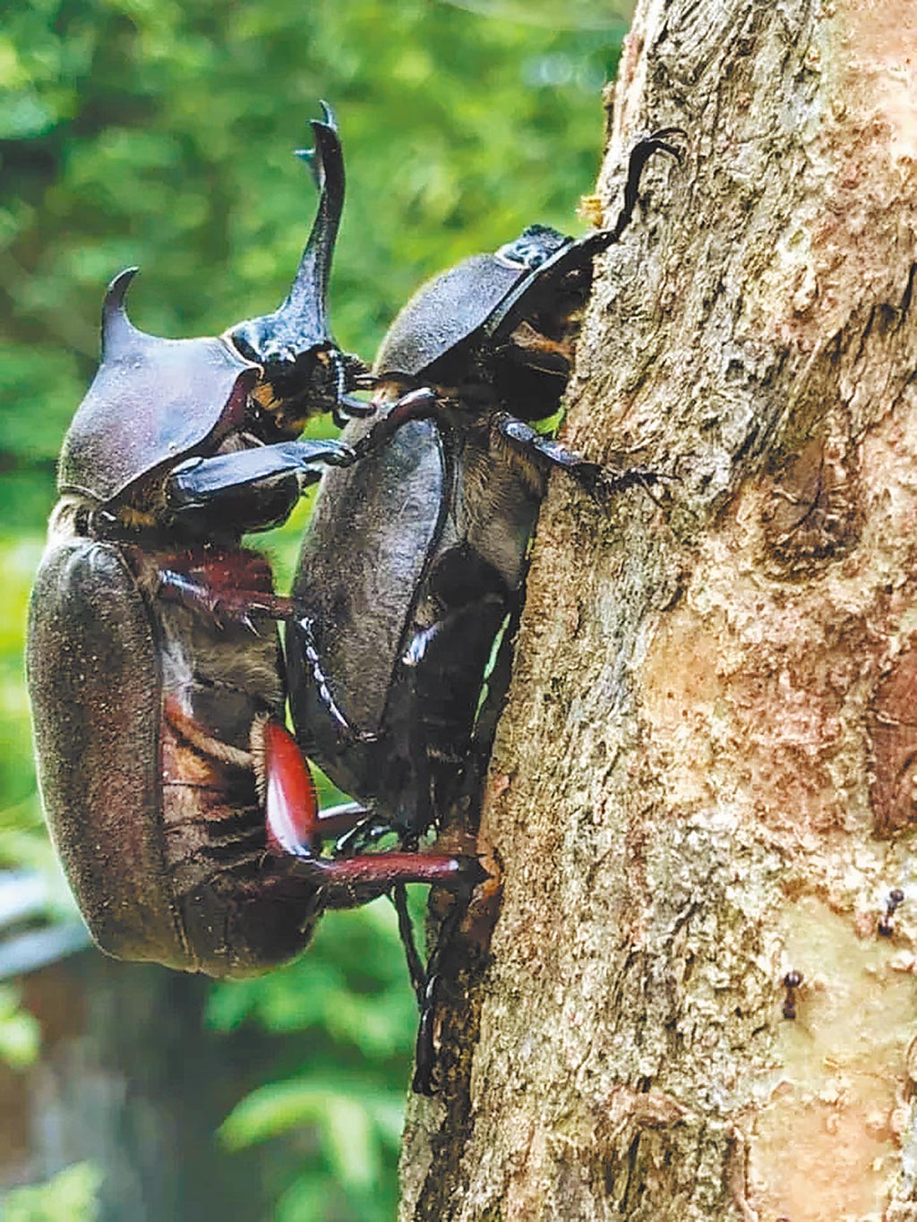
how far away is the rhinoceros beetle @ [192, 639] from the camera in this shot
=> 0.136 meters
